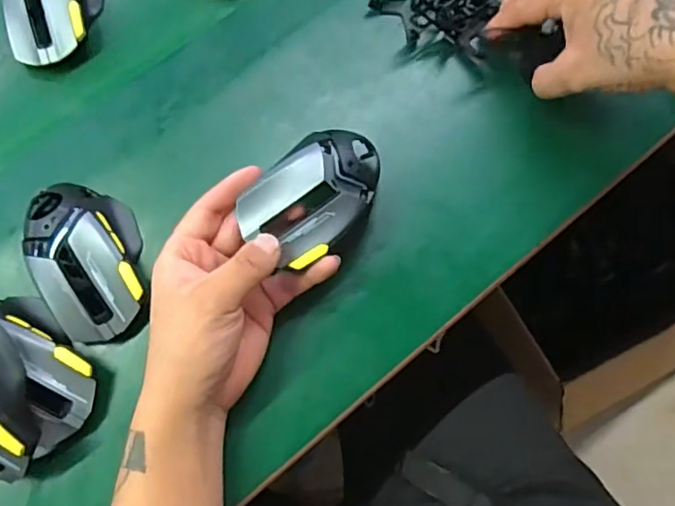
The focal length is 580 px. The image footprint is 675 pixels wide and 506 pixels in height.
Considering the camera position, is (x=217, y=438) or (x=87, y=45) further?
(x=87, y=45)

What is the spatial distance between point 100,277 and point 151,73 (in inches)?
6.73

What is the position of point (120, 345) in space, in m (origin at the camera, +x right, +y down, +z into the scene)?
(-0.150, 0.064, 0.393)

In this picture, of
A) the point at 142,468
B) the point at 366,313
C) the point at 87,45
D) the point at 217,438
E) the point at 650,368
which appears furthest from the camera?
the point at 650,368

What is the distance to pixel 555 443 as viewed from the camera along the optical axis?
531 millimetres

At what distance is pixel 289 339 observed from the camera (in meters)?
0.398

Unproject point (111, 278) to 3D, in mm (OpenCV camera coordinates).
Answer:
(-149, 17, 375)

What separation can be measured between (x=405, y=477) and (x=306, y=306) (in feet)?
0.630

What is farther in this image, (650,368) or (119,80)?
(650,368)

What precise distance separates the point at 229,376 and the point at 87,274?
11.6 centimetres

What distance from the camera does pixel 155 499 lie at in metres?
0.321

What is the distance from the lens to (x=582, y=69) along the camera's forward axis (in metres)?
0.382

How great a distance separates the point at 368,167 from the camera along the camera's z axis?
1.360ft

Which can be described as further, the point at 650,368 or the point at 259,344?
the point at 650,368

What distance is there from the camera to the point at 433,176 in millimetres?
436

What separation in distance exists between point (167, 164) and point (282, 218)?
115mm

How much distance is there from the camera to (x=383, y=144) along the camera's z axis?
44.0 centimetres

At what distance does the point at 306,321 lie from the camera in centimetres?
40.3

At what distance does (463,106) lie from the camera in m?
0.449

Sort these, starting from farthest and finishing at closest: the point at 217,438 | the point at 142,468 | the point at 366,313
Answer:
1. the point at 366,313
2. the point at 217,438
3. the point at 142,468

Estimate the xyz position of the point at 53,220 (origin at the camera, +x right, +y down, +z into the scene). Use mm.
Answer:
(-189, -22, 378)

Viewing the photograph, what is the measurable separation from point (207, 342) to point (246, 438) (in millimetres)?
89

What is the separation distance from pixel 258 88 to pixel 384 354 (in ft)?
0.726
